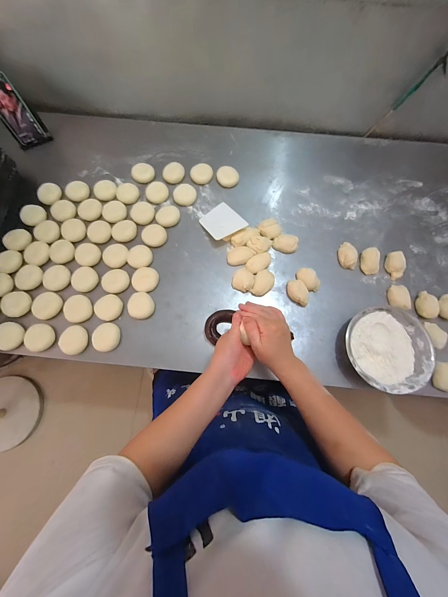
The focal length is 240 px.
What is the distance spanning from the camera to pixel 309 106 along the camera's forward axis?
713 mm

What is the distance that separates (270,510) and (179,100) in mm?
984

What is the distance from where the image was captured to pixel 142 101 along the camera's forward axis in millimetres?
742

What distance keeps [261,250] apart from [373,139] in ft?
1.845

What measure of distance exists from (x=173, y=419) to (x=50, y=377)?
152.2 cm

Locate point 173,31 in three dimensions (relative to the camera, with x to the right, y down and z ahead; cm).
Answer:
(-13.1, -69.9, 62.1)

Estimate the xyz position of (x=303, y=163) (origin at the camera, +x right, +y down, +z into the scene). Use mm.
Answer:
(245, -417, 736)

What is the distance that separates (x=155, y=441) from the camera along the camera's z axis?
0.351 m

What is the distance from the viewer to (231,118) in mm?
772

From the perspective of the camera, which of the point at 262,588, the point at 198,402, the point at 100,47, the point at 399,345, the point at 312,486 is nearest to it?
the point at 262,588

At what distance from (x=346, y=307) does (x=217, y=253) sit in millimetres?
369

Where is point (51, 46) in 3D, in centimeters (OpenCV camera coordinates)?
(-47.1, -68.7, 64.7)

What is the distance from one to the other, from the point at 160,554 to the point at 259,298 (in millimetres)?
497

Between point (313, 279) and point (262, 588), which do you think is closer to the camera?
point (262, 588)

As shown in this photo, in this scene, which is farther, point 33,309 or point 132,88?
point 132,88

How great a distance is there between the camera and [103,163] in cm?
74.7

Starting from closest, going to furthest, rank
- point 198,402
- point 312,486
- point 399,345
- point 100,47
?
point 312,486 → point 198,402 → point 399,345 → point 100,47

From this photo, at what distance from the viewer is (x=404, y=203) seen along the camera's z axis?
709mm

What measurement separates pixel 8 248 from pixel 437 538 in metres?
0.959

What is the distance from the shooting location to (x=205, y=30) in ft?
1.999

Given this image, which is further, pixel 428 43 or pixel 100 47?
pixel 100 47

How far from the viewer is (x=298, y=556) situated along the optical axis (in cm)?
18.8

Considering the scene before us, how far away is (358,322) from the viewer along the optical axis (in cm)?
56.5
